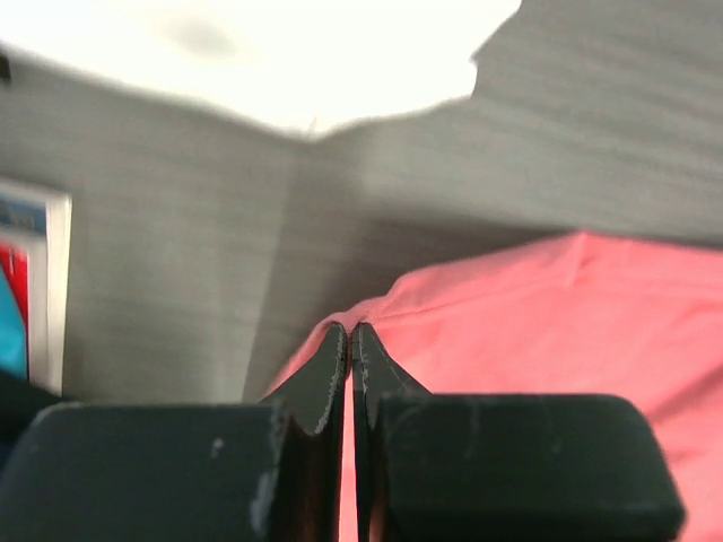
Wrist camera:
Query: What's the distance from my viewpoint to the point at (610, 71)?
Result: 0.234 meters.
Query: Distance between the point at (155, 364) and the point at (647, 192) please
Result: 0.312 meters.
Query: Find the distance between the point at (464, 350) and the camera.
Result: 0.273 meters.
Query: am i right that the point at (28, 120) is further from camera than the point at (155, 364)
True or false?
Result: False.
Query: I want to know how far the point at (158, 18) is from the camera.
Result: 0.171 meters.
